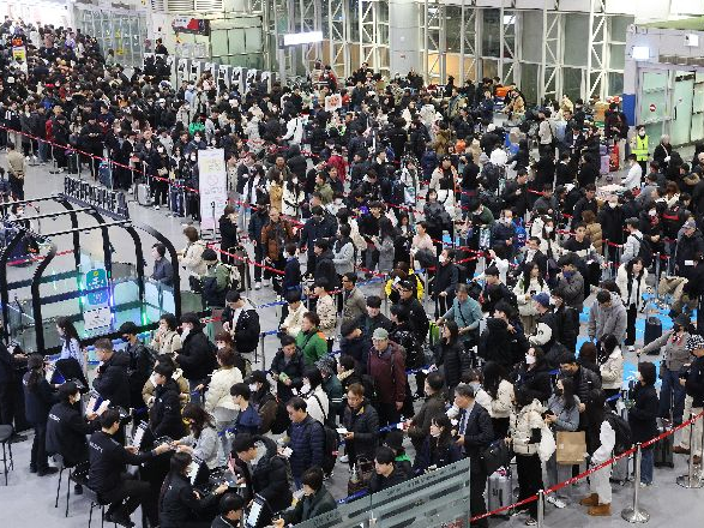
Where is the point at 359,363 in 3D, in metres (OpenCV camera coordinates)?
(0.08, 1.08, 12.84)

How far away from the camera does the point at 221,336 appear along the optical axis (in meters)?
12.8

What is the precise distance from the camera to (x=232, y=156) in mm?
23704

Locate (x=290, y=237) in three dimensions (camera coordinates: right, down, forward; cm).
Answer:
(-95, -42, 1819)

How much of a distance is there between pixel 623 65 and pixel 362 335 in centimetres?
2070

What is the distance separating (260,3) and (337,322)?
95.0 feet

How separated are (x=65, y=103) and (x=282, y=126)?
7408 millimetres

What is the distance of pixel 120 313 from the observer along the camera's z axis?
50.6 ft

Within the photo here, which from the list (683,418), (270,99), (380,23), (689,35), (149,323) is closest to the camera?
(683,418)

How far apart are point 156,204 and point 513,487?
47.7 ft

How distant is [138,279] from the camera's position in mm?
15673

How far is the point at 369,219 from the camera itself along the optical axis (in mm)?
18047

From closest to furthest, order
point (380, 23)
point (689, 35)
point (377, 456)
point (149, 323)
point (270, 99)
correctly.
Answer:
point (377, 456), point (149, 323), point (689, 35), point (270, 99), point (380, 23)

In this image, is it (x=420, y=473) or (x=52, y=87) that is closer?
(x=420, y=473)

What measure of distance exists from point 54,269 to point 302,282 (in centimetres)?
375

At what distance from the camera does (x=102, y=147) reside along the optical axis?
93.1 ft

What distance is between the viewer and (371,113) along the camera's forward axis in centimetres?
2891

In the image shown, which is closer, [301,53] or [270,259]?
[270,259]

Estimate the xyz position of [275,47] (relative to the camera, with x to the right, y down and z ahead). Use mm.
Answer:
(-2842, -8014, 43533)

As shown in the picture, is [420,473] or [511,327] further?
[511,327]

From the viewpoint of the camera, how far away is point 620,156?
27.2 meters

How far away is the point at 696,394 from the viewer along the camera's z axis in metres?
12.3

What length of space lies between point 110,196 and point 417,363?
24.1 feet
